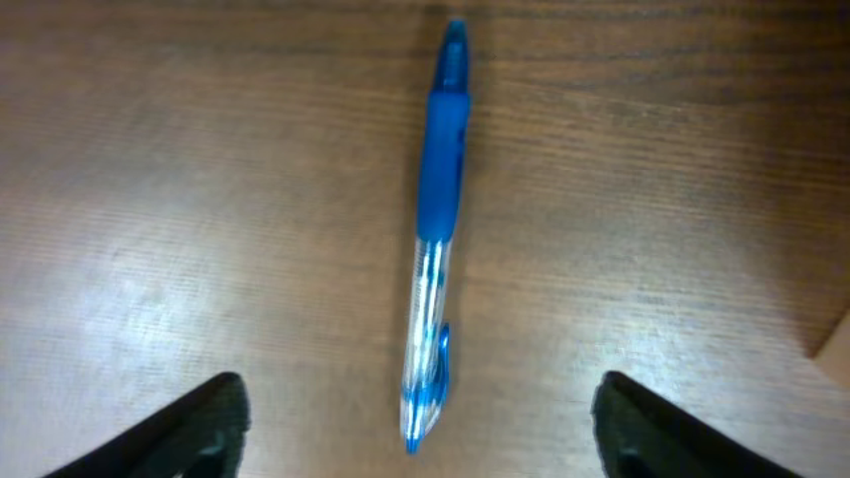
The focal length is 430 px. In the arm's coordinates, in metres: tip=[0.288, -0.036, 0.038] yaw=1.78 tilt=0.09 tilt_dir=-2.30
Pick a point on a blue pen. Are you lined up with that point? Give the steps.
Blue pen: pixel (441, 171)
Going straight down, the gripper lands at: (431, 293)
Gap right in the picture ≈ 0.002 m
Gap up in the picture ≈ 0.040 m
Picture right, in the arm's axes = (cos(yaw), sin(yaw)) = (cos(1.78), sin(1.78)) = (-0.208, 0.978)
Picture up, in the arm's axes = (-sin(yaw), cos(yaw)) = (-0.978, -0.208)
Move = gap right × picture right + gap up × picture up = 0.002 × (-0.208, 0.978) + 0.040 × (-0.978, -0.208) = (-0.040, -0.006) m
Target = tip + move = (0.288, -0.036) + (-0.040, -0.006) = (0.248, -0.042) m
Distance to move = √((-0.040)² + (-0.006)²) = 0.040 m
Lined up (within 0.02 m)? 0.040 ≥ 0.02, so no
